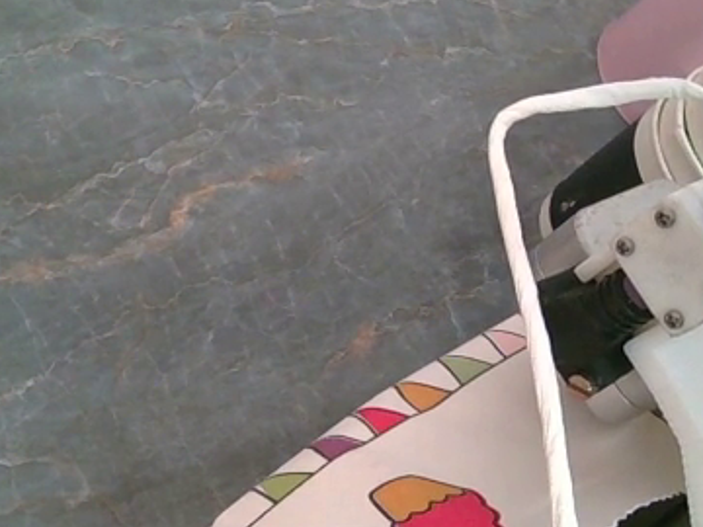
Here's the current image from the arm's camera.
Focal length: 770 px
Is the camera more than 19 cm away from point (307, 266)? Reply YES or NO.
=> YES
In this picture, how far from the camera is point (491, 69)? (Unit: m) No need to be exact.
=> 0.51
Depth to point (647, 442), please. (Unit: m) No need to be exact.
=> 0.16
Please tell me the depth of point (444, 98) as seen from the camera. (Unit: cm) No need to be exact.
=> 49
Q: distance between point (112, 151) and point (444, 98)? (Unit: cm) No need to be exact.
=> 21
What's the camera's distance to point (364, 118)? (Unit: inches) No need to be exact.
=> 18
